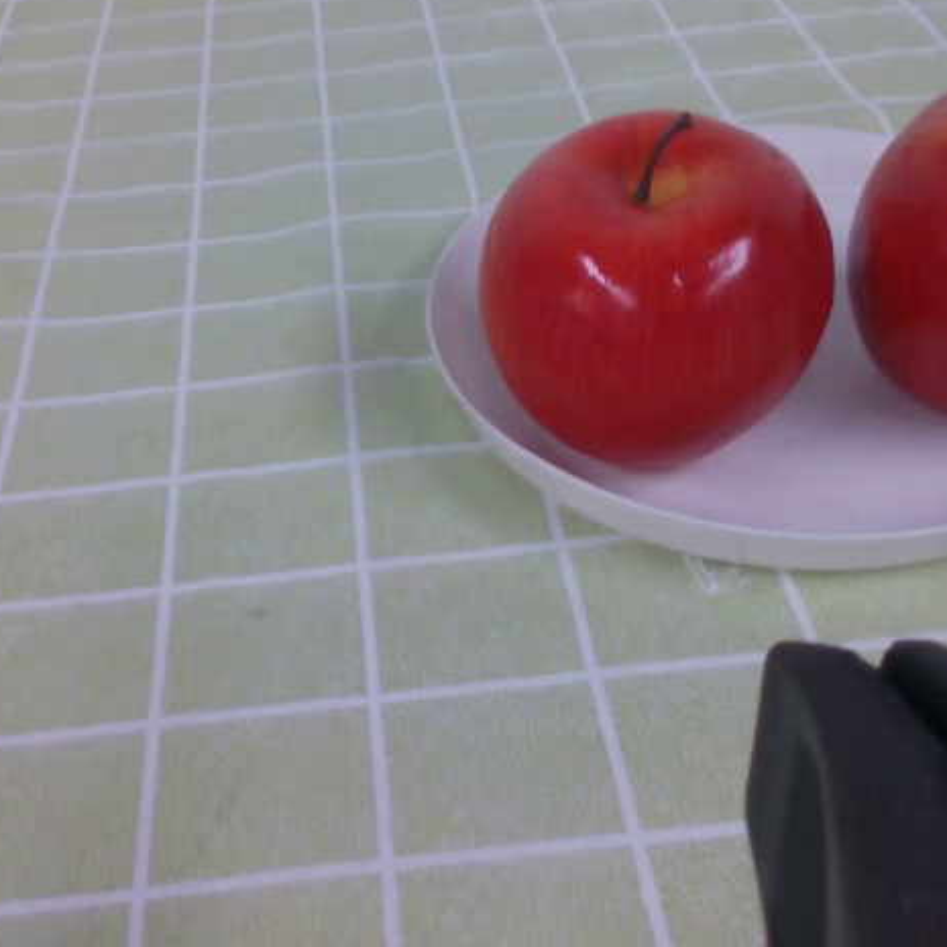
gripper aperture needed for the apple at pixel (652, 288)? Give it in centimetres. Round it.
8 centimetres
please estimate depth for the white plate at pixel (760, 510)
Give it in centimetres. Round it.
30 centimetres
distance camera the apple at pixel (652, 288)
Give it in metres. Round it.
0.26 metres
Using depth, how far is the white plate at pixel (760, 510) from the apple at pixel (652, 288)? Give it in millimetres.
69 millimetres
